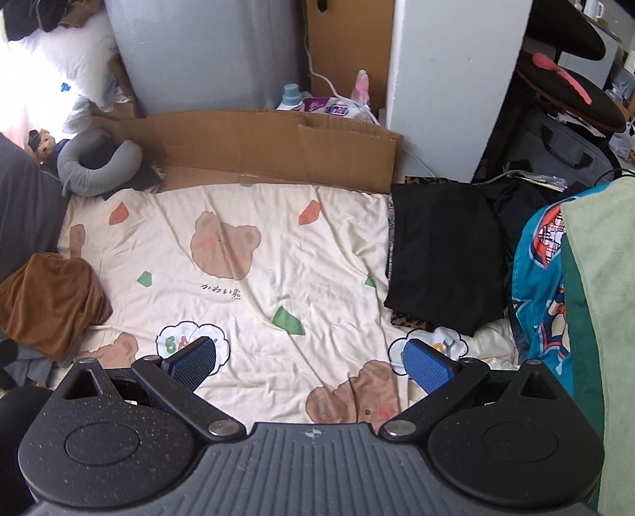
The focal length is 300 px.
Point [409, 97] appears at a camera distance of 55.4 cm.
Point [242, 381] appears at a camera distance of 54.2 cm.
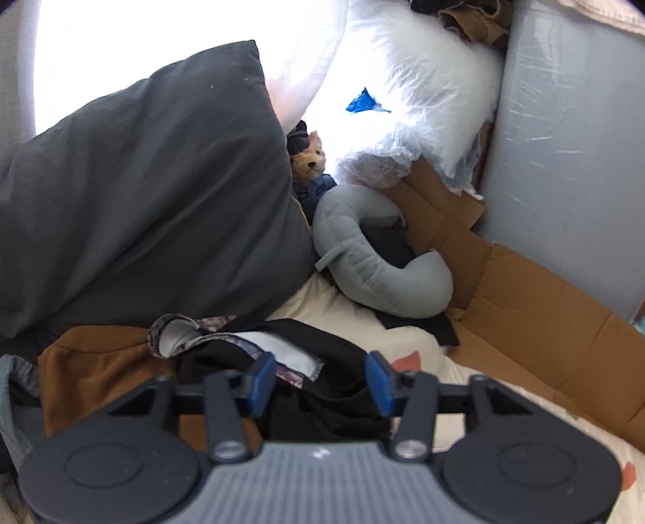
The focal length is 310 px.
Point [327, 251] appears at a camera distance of 52.4 cm.
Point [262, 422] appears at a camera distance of 27.0 cm.
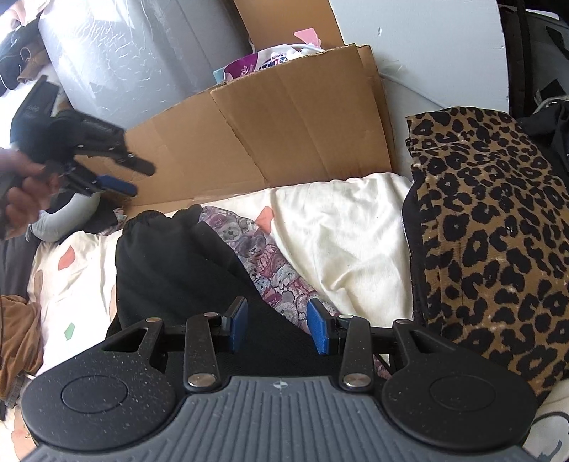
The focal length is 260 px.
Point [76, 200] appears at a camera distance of 62.1 cm.
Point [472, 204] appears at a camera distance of 18.2 cm.
